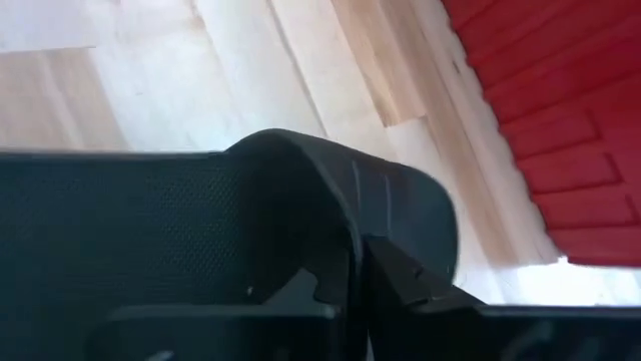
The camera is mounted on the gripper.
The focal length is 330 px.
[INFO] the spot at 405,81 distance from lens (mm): 226
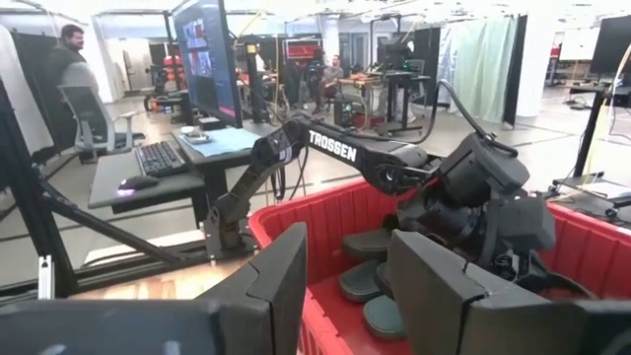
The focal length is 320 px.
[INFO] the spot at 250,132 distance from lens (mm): 1444
